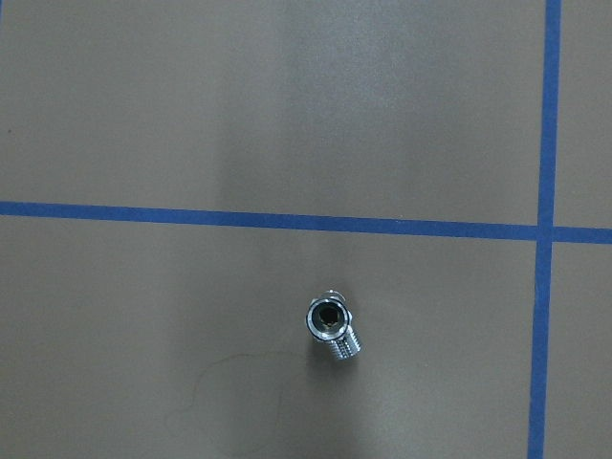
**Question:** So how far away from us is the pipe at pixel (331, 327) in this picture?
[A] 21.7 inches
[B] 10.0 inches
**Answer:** [B] 10.0 inches

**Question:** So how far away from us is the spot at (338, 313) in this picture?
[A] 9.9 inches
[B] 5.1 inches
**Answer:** [A] 9.9 inches

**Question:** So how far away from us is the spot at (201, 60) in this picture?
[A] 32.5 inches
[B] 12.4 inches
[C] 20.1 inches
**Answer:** [B] 12.4 inches

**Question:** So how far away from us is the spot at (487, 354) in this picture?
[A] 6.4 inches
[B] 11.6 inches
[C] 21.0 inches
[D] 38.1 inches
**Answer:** [B] 11.6 inches

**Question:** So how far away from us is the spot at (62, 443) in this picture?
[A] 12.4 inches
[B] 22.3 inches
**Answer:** [A] 12.4 inches

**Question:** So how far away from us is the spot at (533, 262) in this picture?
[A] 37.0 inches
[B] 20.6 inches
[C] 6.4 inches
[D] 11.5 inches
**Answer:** [D] 11.5 inches

